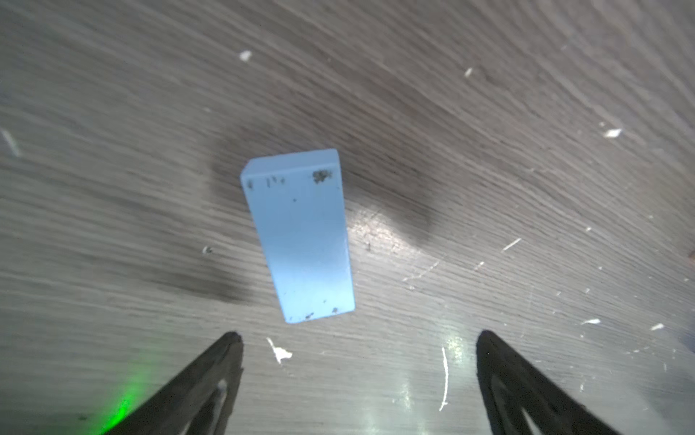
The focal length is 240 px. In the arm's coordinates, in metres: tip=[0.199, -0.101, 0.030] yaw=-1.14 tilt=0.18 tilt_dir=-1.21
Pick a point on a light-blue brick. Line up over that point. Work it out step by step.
Light-blue brick: at (300, 233)
Where the gripper would land: (343, 296)
Offset right in the image ≈ -0.014 m
Offset up in the image ≈ 0.045 m
Image right, in the arm's axes = (cos(yaw), sin(yaw)) = (cos(-1.14), sin(-1.14)) = (0.418, -0.909)
Image up, in the arm's axes = (-sin(yaw), cos(yaw)) = (0.909, 0.418)
Move = offset right * image right + offset up * image up = -0.014 * (0.418, -0.909) + 0.045 * (0.909, 0.418) = (0.035, 0.032) m
Target = tip + move = (0.199, -0.101) + (0.035, 0.032) = (0.234, -0.069) m
Length of the move = sqrt(0.035^2 + 0.032^2) = 0.047 m
Lined up before the move (within 0.02 m)? 0.047 >= 0.02, so no
